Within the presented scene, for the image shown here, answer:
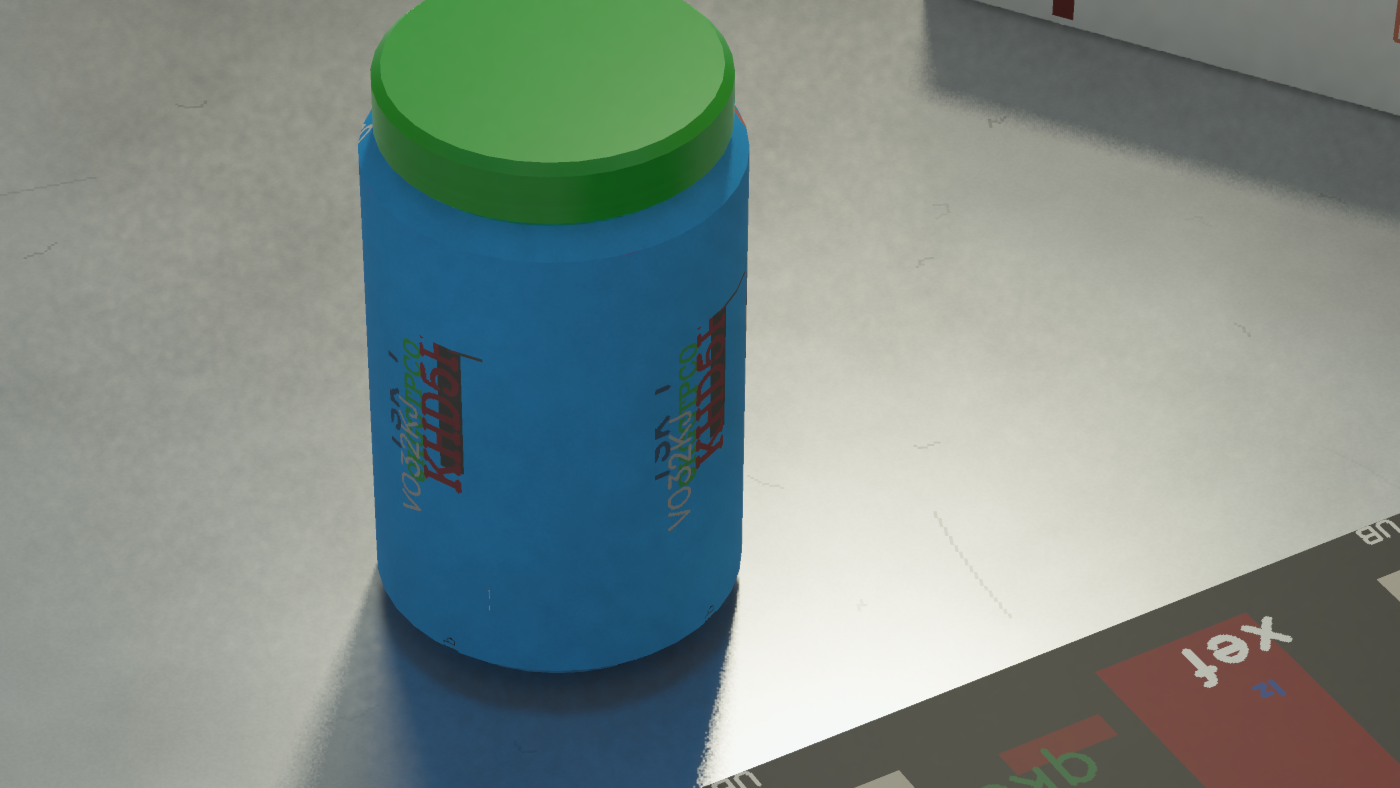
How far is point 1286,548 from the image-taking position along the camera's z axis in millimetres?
986

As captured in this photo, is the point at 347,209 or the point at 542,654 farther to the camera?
the point at 347,209

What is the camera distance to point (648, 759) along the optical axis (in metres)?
0.932

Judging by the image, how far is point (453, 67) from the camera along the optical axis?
894 mm

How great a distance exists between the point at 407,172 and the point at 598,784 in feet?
0.439

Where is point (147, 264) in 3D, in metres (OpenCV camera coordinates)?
(-0.129, -0.030, 1.062)

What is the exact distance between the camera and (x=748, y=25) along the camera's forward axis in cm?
114.2

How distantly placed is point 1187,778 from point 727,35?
12.03 inches

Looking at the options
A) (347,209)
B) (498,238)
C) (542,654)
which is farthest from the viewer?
(347,209)

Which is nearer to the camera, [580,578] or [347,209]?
[580,578]

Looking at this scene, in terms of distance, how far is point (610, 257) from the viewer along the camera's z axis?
880mm

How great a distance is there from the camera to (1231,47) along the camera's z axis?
112.3 centimetres

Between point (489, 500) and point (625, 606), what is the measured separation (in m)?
0.040

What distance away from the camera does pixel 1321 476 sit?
100.5cm

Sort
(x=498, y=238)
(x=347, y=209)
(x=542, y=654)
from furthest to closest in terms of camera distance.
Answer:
(x=347, y=209), (x=542, y=654), (x=498, y=238)

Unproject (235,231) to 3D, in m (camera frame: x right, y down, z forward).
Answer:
(-0.109, -0.038, 1.072)

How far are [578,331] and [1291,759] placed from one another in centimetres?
16.4

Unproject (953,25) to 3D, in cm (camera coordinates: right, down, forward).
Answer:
(6.3, -9.2, 114.3)

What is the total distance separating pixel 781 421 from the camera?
3.341 ft

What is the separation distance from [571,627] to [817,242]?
6.58 inches

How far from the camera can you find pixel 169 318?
3.431 ft

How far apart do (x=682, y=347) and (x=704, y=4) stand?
26.2cm
